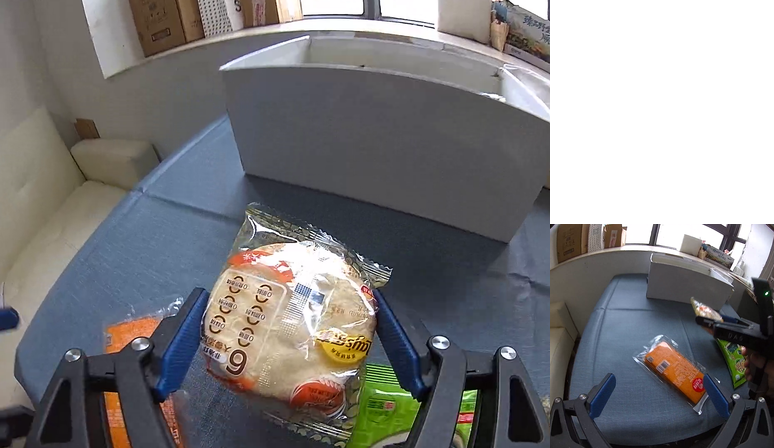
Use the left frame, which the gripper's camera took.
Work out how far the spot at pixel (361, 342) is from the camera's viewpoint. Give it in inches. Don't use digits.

Three inches.

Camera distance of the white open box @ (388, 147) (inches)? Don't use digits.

Seven inches.

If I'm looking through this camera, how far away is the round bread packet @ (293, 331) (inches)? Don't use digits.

Three inches.

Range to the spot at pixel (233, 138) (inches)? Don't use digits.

Fourteen inches.

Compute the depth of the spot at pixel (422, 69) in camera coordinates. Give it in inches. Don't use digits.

Ten inches.

